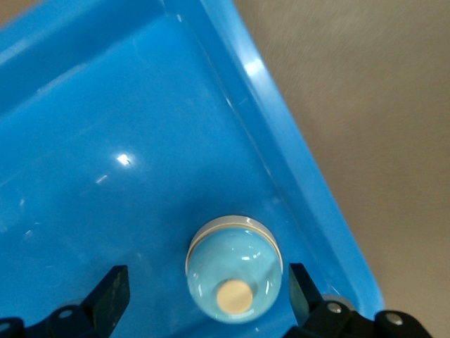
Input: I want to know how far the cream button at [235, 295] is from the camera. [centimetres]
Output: 14.9
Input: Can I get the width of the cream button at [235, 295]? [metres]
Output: 0.020
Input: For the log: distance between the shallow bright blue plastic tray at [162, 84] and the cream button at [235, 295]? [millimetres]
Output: 131
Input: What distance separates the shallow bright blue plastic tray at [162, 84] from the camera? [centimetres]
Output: 16.8
